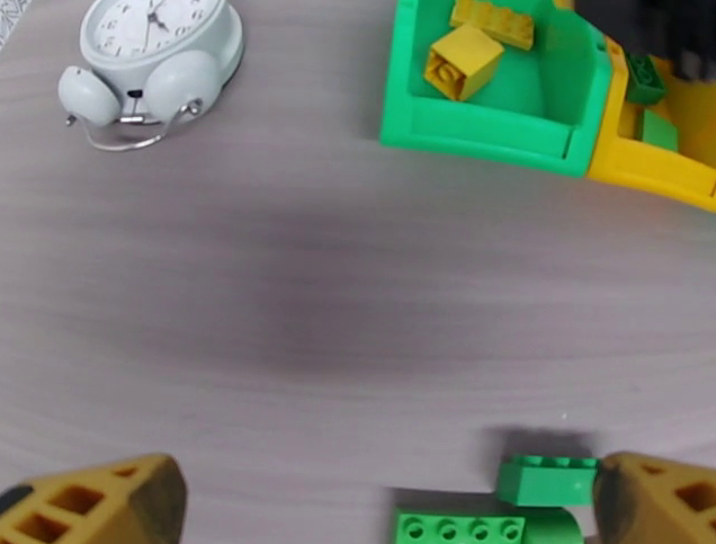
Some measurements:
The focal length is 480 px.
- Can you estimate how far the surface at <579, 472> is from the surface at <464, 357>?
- about 3.4 inches
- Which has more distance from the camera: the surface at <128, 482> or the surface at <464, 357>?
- the surface at <464, 357>
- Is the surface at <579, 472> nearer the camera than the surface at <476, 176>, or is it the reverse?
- the surface at <579, 472>
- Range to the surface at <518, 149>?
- about 9.5 inches
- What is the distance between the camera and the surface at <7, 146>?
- about 10.3 inches
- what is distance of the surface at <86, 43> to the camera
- about 8.9 inches
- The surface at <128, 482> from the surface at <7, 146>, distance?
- about 12.5 inches
